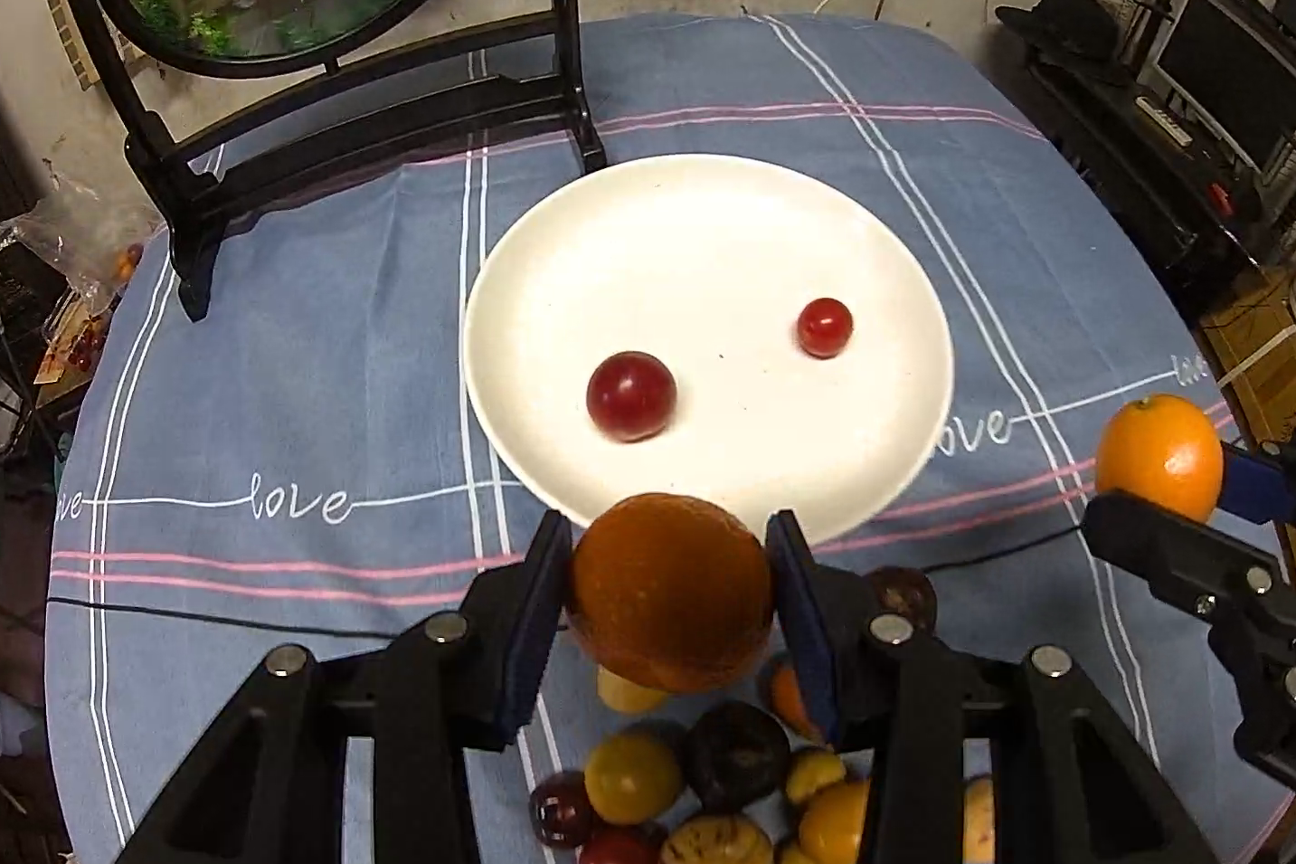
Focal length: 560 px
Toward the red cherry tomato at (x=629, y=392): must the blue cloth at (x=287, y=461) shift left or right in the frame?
right
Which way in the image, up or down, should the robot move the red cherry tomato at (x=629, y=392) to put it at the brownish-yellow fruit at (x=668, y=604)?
down
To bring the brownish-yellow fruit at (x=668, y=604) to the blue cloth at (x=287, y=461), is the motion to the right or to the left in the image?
left
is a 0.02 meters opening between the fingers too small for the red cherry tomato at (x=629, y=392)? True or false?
true
